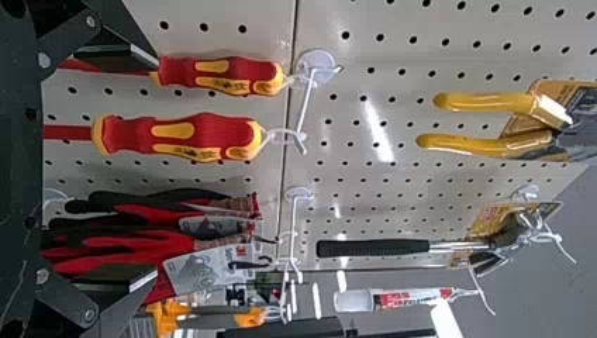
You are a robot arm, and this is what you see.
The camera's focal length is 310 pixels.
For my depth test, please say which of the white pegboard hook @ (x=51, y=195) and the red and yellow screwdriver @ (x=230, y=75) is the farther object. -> white pegboard hook
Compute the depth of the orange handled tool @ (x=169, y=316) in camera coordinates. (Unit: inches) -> 16.5
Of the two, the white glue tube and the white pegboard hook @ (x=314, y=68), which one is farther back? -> white glue tube
